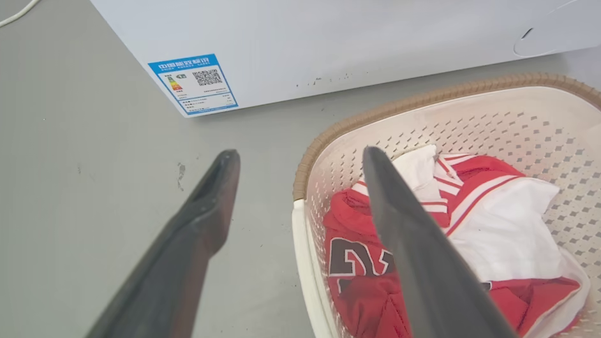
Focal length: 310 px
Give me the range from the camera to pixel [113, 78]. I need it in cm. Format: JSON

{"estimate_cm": 52.5}

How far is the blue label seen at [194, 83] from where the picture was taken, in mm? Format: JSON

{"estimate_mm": 375}

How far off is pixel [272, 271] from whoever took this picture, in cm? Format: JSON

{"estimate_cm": 39.8}

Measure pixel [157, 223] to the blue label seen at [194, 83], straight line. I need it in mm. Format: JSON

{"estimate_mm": 196}

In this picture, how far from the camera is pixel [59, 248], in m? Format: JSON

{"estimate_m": 0.436}

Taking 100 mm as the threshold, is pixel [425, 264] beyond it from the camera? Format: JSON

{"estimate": false}

